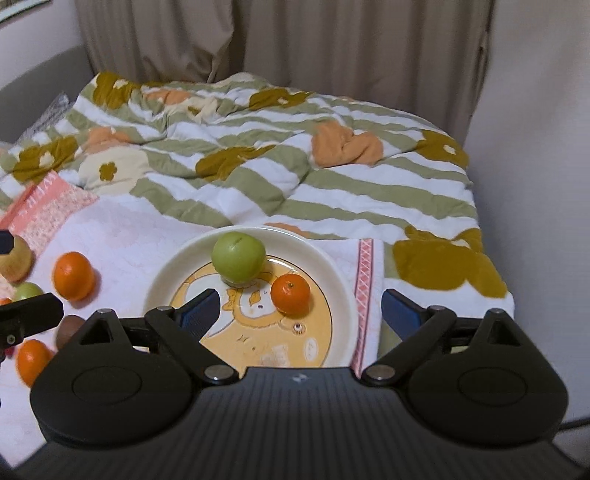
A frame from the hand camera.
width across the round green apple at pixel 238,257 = 5.1 cm
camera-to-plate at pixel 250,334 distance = 24.0 cm
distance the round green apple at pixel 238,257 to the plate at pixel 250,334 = 7.3 cm
